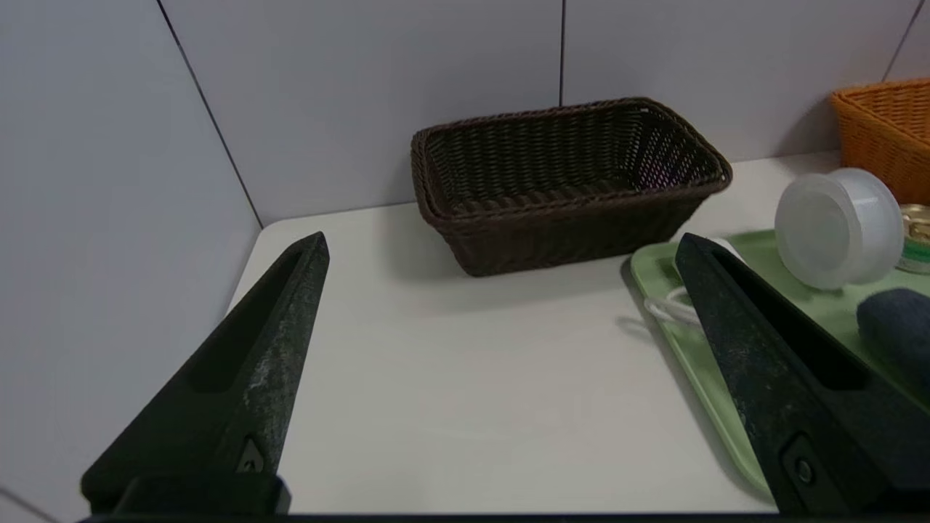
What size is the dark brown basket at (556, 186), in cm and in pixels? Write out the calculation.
Actual span ≈ 28.8 cm
Edge pixels: (418, 205), (727, 162)
Span in the image = √((727 - 418)² + (205 - 162)²) = 312 px
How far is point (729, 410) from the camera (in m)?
0.35
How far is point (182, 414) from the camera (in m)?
0.07
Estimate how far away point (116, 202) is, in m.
0.36
